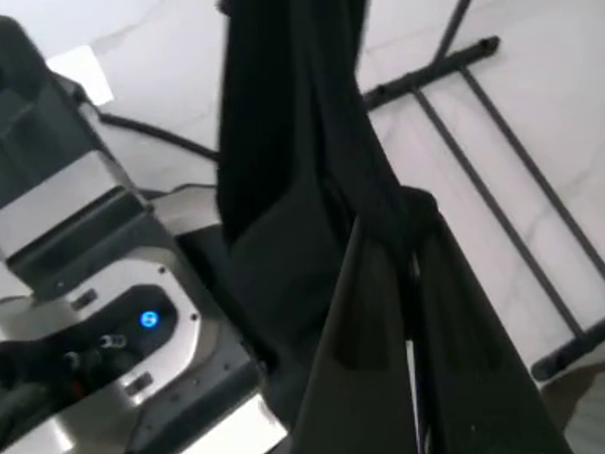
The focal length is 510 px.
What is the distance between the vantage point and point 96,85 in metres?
1.158

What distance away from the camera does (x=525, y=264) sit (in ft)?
3.589

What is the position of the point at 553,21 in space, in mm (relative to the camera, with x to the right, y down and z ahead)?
(662, -543, 1274)

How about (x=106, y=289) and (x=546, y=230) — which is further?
(x=546, y=230)

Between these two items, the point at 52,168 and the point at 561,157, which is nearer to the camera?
the point at 52,168

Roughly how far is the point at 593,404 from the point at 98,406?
0.744 meters

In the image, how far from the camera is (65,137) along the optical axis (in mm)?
574

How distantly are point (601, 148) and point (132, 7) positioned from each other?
3.837ft

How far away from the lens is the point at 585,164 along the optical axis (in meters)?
1.166

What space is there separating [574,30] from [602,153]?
13.78 inches

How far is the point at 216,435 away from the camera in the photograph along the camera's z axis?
1.663 ft

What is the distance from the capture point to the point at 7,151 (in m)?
0.573

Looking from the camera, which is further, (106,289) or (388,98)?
(388,98)

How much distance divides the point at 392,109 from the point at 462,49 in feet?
0.785

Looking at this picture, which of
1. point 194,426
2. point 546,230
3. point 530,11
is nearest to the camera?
point 194,426

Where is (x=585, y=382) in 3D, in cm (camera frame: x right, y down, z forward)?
(51.6, 28.5, 87.8)

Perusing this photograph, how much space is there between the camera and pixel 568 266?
1094mm

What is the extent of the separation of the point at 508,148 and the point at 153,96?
823 mm

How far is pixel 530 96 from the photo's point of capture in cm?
121.4

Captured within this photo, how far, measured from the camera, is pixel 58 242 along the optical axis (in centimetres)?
55.7

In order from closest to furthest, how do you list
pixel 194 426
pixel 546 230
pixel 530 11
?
1. pixel 194 426
2. pixel 546 230
3. pixel 530 11

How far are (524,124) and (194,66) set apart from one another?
0.792 m

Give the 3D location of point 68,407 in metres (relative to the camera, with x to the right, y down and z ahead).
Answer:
(-0.210, 0.164, 0.480)
